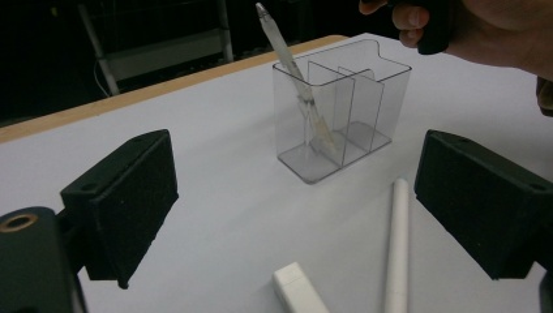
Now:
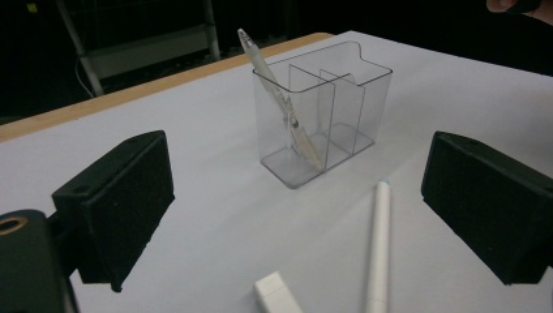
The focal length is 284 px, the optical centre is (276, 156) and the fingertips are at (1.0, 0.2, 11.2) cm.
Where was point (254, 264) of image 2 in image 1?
[272, 256]
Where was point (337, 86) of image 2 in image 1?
[356, 81]
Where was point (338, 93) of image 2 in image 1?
[357, 88]
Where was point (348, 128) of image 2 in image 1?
[365, 126]
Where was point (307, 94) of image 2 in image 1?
[327, 88]
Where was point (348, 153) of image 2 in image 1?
[365, 150]
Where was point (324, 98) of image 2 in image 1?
[343, 93]
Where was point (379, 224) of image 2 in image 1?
[398, 220]
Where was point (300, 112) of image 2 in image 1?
[320, 106]
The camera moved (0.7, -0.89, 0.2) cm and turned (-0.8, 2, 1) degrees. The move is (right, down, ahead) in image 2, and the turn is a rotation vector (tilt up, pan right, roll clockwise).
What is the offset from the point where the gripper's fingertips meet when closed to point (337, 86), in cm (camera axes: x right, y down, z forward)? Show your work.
Match in image 1: (356, 81)
Lens distortion: small
Corrected for the turn = (356, 81) rotated by (0.8, -2, -1) degrees = (344, 76)
Parallax in y = 76 − 86 = -10 px
Pixels from centre = 76 − 156 = -80 px
Depth = (focal length × move down − pixels from centre × move ahead) ÷ parallax = (284 × (-0.89) − (-80) × 0.2) ÷ (-10) = (-252.76 − (-16)) ÷ (-10) = -236.76 ÷ (-10) = 23.7 cm
Right of the camera = (x − centre x) × depth ÷ focal length = (337 − 276) × 23.7 ÷ 284 = 5.1 cm
Down from the camera = (y − centre y) × depth ÷ focal length = (86 − 156) × 23.7 ÷ 284 = -5.8 cm
From the fingertips = (right, down, depth) − fingertips = (5.1, -5.8, 23.7) − (1.0, 0.2, 11.2) = (4.1, -6.0, 12.5) cm
Would the fingertips close on that exact spot? no
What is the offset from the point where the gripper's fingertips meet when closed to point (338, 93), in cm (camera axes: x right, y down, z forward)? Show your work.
Match in image 1: (357, 88)
Lens distortion: small
Corrected for the turn = (357, 88) rotated by (0.8, -2, -1) degrees = (345, 83)
Parallax in y = 83 − 93 = -10 px
Pixels from centre = 83 − 156 = -73 px
Depth = (focal length × move down − pixels from centre × move ahead) ÷ parallax = (284 × (-0.89) − (-73) × 0.2) ÷ (-10) = (-252.76 − (-14.6)) ÷ (-10) = -238.16 ÷ (-10) = 23.8 cm
Right of the camera = (x − centre x) × depth ÷ focal length = (338 − 276) × 23.8 ÷ 284 = 5.2 cm
Down from the camera = (y − centre y) × depth ÷ focal length = (93 − 156) × 23.8 ÷ 284 = -5.3 cm
From the fingertips = (right, down, depth) − fingertips = (5.2, -5.3, 23.8) − (1.0, 0.2, 11.2) = (4.2, -5.5, 12.6) cm
Would the fingertips close on that exact spot? no
